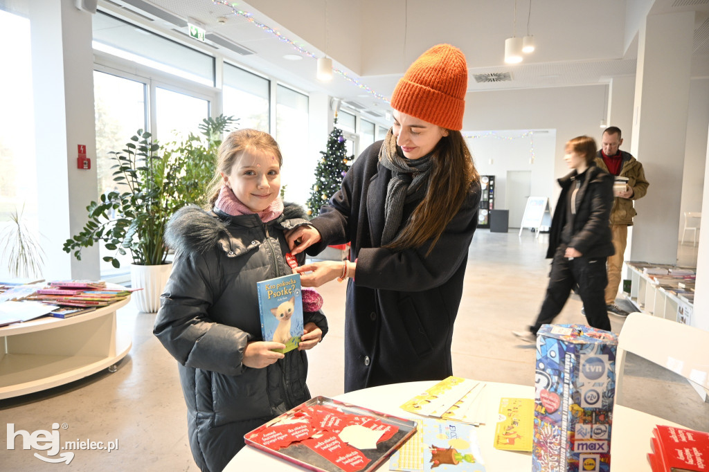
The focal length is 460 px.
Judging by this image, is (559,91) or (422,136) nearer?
(422,136)

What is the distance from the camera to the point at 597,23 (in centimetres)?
716

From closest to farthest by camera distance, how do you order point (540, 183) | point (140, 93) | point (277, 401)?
1. point (277, 401)
2. point (140, 93)
3. point (540, 183)

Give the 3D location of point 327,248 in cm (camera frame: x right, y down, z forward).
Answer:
(-44, 21, 770)

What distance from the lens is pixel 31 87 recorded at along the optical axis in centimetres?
469

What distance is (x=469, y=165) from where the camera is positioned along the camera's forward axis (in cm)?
146

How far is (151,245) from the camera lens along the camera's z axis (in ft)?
15.2

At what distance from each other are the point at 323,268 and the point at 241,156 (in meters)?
0.40

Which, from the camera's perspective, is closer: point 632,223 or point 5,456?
point 5,456

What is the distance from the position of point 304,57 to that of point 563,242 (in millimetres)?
5308

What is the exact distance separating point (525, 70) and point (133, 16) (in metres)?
6.23

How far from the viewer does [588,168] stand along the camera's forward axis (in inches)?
141

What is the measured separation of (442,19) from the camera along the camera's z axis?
8008 millimetres

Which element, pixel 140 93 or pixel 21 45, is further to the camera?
pixel 140 93

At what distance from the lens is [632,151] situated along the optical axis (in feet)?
18.7

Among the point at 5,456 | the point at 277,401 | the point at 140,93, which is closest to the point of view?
the point at 277,401

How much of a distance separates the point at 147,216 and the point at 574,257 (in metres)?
3.73

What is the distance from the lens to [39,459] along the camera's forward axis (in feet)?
7.22

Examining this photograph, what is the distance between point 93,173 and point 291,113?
5.69 m

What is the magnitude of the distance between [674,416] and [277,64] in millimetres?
7236

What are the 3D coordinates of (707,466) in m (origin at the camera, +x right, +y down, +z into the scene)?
(0.64, 0.42, 0.85)

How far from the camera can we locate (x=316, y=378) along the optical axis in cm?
320

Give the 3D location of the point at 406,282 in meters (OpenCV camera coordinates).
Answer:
(0.15, 0.14, 1.37)
